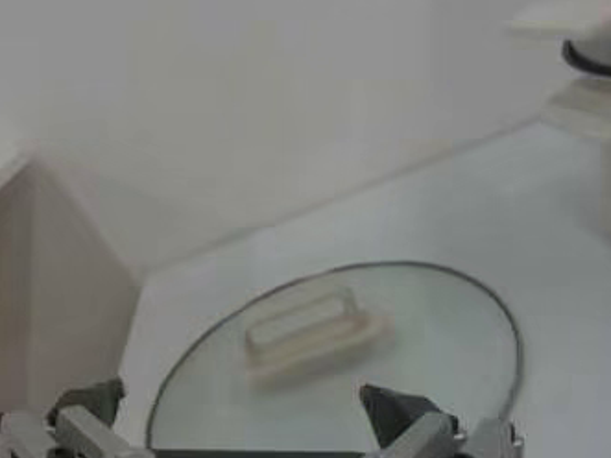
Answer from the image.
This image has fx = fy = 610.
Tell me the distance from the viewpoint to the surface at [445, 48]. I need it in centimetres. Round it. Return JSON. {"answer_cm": 69}
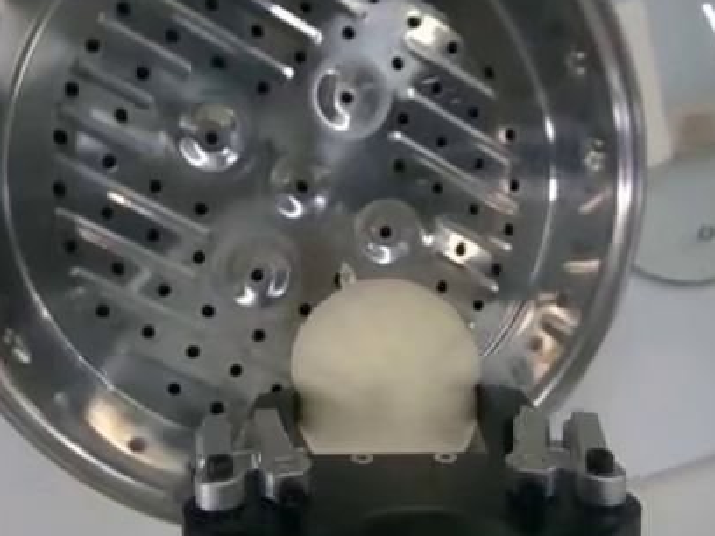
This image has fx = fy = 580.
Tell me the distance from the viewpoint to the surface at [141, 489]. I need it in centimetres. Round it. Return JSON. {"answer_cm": 23}
